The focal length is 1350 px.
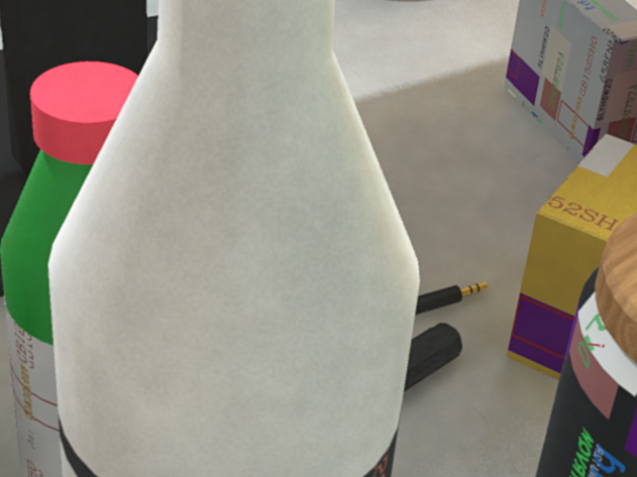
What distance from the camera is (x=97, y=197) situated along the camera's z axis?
257mm

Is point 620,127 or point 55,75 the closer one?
point 55,75

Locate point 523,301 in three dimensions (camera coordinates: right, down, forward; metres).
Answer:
(0.079, 0.024, 0.518)

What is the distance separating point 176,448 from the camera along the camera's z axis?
26.0 centimetres

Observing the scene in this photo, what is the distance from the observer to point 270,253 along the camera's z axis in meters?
0.24

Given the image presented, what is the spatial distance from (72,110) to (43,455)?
11.8cm

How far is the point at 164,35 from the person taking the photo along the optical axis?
0.24 metres

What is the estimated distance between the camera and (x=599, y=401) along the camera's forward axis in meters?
0.36

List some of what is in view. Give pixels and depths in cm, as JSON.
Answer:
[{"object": "box", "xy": [584, 68], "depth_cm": 62.9}]

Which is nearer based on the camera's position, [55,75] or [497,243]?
[55,75]

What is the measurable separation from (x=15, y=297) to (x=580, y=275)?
21.6cm

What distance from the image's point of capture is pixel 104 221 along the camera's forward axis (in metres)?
0.25

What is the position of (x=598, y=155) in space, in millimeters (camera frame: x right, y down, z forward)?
(109, -32, 524)

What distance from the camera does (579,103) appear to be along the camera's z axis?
25.12 inches

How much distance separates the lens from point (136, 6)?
0.57 m

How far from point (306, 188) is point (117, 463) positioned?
71 mm

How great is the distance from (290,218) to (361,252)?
19 mm
